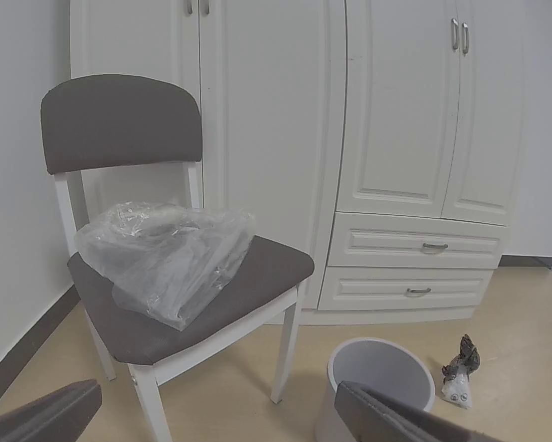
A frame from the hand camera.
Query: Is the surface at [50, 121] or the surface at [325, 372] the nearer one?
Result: surface at [50, 121]
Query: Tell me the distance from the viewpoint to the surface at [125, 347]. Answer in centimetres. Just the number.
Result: 21.8
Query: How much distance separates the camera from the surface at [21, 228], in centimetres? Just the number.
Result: 59.3
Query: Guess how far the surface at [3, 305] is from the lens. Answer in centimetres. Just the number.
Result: 47.4
